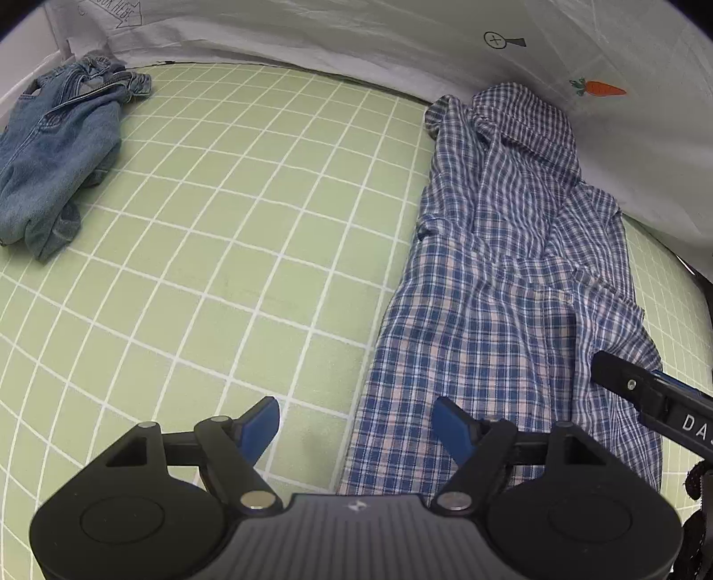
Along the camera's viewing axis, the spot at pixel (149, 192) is 0.228 meters out.
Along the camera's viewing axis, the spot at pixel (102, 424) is 0.155 meters out.
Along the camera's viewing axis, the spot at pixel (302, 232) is 0.237 meters out.
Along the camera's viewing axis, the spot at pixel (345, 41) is 0.312 meters out.
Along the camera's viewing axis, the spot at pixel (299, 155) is 0.273 meters out.
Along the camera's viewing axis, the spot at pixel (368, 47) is 0.315 meters out.
